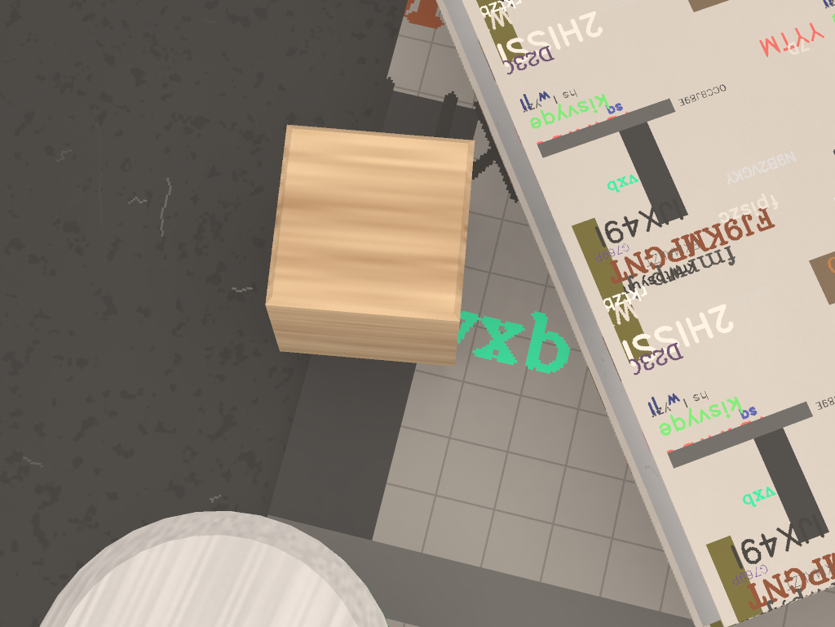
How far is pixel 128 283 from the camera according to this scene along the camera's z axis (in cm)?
36.8

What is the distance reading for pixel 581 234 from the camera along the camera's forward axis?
340 mm

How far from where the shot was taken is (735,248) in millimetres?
340

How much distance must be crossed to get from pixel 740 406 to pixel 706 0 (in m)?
0.096

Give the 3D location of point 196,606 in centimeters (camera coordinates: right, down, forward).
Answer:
(-3.1, 4.0, 21.3)

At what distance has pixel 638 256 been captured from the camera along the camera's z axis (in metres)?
0.339

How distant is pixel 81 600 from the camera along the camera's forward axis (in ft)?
0.700

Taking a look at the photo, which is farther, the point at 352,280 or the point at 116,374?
the point at 116,374

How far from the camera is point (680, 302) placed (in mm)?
336

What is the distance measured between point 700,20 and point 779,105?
0.027 metres

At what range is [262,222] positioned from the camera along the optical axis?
372 millimetres

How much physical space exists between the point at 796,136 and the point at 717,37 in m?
0.029

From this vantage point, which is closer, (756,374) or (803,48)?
(756,374)

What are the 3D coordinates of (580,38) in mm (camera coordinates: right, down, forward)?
(37, -63, 353)

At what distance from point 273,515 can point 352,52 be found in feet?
0.383

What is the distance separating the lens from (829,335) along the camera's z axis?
1.097ft

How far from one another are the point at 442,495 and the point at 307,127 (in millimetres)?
89

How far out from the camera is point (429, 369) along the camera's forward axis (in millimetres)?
361

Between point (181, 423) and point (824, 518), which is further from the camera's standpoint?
point (181, 423)

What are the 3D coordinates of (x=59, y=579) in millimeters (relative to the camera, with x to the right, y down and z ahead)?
(-81, 60, 348)

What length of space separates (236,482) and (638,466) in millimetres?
92
